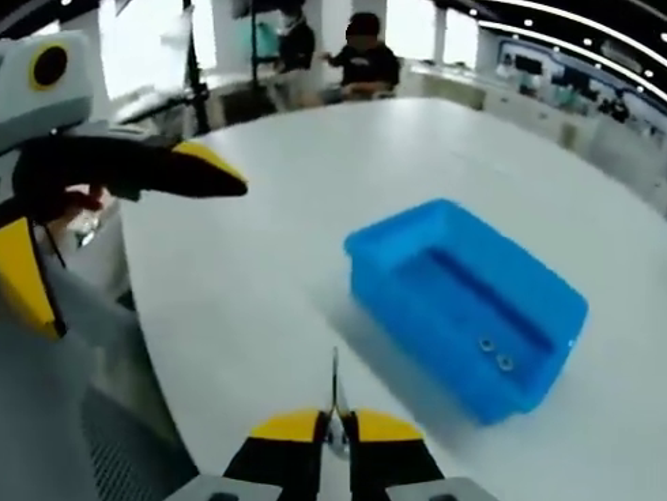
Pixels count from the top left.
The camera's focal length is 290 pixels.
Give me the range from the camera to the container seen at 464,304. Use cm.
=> 22.5
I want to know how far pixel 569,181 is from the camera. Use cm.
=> 48.0
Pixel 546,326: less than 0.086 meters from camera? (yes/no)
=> No
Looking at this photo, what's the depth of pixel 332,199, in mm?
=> 359
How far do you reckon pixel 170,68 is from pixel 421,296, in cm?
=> 82.7
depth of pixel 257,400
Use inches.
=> 6.5
